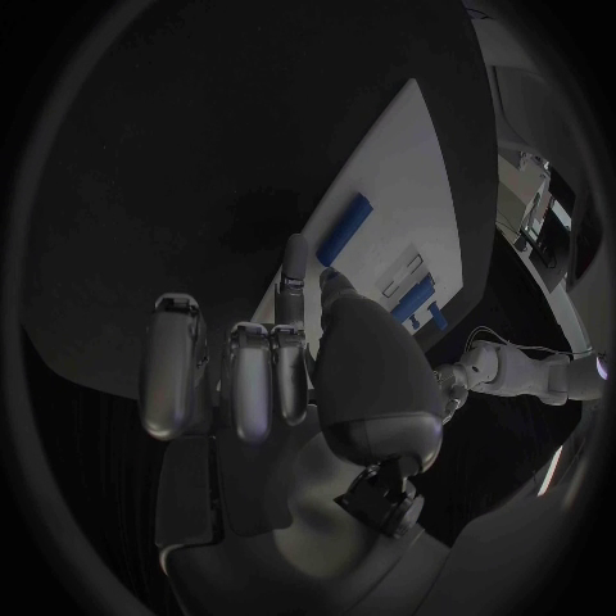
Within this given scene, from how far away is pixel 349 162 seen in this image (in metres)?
0.098

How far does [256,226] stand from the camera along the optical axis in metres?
0.113

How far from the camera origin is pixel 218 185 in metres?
0.087

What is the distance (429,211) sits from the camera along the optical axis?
5.53 inches

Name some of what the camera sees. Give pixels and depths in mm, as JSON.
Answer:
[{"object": "blue bar", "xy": [344, 227], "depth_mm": 117}]

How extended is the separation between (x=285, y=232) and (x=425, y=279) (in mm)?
175

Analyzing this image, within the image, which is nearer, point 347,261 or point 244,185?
point 244,185

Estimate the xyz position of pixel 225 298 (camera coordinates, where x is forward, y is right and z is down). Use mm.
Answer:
(146, -71, -7)

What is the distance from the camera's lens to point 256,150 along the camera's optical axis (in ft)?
0.266

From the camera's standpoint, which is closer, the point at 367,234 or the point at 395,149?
the point at 395,149

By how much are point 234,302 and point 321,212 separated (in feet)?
0.324

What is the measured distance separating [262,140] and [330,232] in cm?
7.4

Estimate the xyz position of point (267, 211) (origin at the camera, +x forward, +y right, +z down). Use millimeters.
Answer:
(108, -24, -52)

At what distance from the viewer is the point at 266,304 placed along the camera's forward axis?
161 millimetres

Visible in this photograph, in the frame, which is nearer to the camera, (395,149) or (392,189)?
(395,149)

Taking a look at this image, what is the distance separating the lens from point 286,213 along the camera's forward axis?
0.113 metres

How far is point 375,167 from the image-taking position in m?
0.103

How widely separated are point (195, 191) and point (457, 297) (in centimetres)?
52.5
